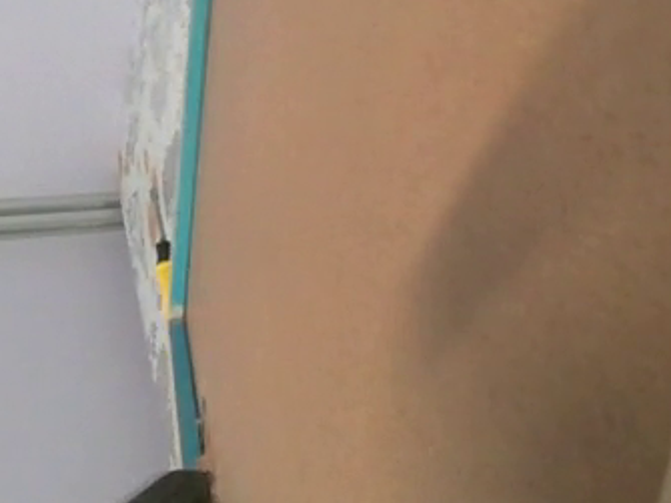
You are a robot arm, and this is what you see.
camera-to-spot at pixel (533, 453) distance	107 millimetres
camera-to-spot at pixel (579, 403) distance	98 millimetres
camera-to-spot at pixel (59, 27) distance	741 millimetres
camera-to-spot at pixel (519, 117) distance	114 millimetres
camera-to-spot at pixel (7, 59) distance	757 millimetres
camera-to-spot at pixel (601, 251) distance	95 millimetres
the spot at pixel (21, 301) z-depth	876 millimetres
the spot at pixel (7, 59) ↔ the spot at pixel (533, 453) distance	738 millimetres
